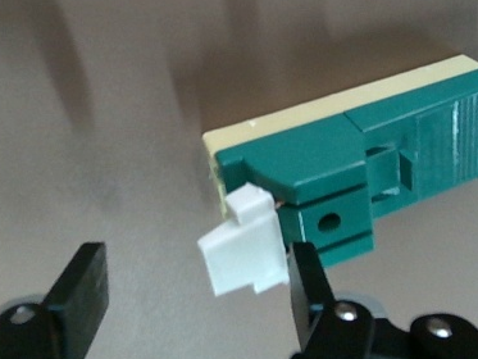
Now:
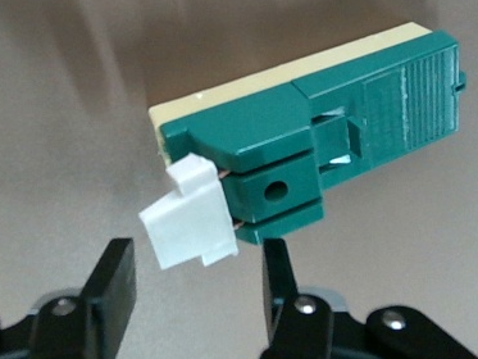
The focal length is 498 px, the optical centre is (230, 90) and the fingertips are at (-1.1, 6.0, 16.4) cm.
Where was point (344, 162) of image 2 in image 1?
[393, 193]
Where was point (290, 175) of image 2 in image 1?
[343, 207]
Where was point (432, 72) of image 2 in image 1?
out of view
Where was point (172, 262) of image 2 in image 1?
[225, 288]
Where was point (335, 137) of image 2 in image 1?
[386, 169]
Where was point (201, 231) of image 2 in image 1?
[255, 260]
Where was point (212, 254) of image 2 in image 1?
[263, 282]
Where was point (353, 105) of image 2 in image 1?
[405, 139]
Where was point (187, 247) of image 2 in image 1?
[241, 275]
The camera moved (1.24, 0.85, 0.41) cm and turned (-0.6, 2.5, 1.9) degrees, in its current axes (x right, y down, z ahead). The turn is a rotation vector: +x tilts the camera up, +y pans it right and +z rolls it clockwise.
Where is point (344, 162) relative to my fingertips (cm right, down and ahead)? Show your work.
Match in image 1: (393, 193)
Lens distortion: small
With the camera's turn undone = (393, 193) rotated by (0.6, -2.5, -1.9) degrees = (372, 181)
Disparity in x = 372 - 344 = 28 px
Pixels from centre = 372 - 230 = 142 px
Depth = (focal length * move right - pixels from centre * move ahead) / disparity = (498 * 1.24 - 142 * 0.41) / 28 = (617.52 - 58.22) / 28 = 559.3 / 28 = 20.0 cm
Right of the camera = (x - centre x) * depth / focal length = (344 - 230) * 20.0 / 498 = 4.6 cm
Down from the camera = (y - centre y) * depth / focal length = (162 - 90) * 20.0 / 498 = 2.9 cm
From the fingertips = (right, down, depth) - fingertips = (4.6, 2.9, 20.0) - (-1.1, 6.0, 16.4) = (5.7, -3.1, 3.6) cm
Is that point where the fingertips would close? no
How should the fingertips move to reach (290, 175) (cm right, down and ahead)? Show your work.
Match in image 1: (343, 207)
Lens distortion: small
With the camera's turn undone = (343, 207) rotated by (0.6, -2.5, -1.9) degrees = (324, 197)
Disparity in x = 324 - 290 = 34 px
Pixels from centre = 324 - 230 = 94 px
Depth = (focal length * move right - pixels from centre * move ahead) / disparity = (498 * 1.24 - 94 * 0.41) / 34 = (617.52 - 38.54) / 34 = 578.98 / 34 = 17.0 cm
Right of the camera = (x - centre x) * depth / focal length = (290 - 230) * 17.0 / 498 = 2.0 cm
Down from the camera = (y - centre y) * depth / focal length = (175 - 90) * 17.0 / 498 = 2.9 cm
From the fingertips = (right, down, depth) - fingertips = (2.0, 2.9, 17.0) - (-1.1, 6.0, 16.4) = (3.1, -3.1, 0.6) cm
Is that point where the fingertips would close? no
